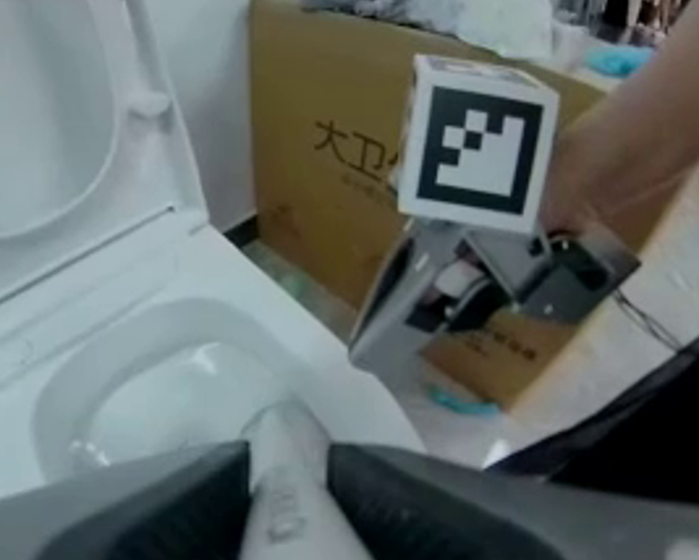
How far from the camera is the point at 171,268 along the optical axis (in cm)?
43.9

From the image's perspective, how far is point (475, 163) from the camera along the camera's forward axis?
17.0cm

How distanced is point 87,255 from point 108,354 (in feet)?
0.40

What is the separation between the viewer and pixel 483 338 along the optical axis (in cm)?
78.5

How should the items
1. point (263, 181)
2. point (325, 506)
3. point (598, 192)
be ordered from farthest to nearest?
point (263, 181), point (598, 192), point (325, 506)

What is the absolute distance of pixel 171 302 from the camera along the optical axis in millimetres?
427

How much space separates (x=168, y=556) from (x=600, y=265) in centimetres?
24.3

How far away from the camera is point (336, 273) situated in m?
0.97

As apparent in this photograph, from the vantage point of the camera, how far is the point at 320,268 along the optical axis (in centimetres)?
100.5

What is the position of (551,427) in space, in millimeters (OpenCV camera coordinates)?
(458, 332, 846)

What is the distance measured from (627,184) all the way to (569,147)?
38 mm

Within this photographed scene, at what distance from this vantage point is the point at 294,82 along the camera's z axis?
0.72 m

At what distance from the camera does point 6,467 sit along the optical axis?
10.31 inches

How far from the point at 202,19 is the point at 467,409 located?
38.09 inches

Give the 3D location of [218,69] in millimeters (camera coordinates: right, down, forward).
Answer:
(-262, -441, 721)

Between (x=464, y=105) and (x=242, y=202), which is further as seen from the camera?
(x=242, y=202)

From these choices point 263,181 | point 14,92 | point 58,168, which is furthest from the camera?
point 263,181

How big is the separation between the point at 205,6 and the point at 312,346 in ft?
2.17

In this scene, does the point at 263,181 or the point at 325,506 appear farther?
the point at 263,181

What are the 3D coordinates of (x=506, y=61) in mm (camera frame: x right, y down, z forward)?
(216, -283, 473)

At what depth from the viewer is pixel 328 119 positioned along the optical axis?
71.7cm

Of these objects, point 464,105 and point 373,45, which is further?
point 373,45

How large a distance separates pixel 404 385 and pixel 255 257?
52.9 cm
